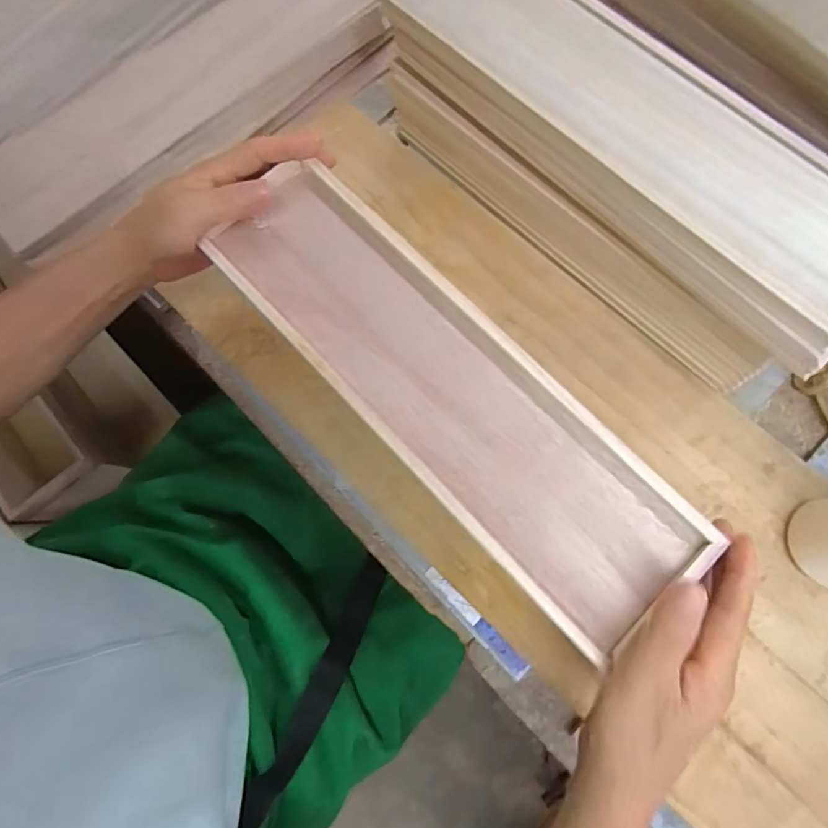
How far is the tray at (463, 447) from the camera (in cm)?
31.9
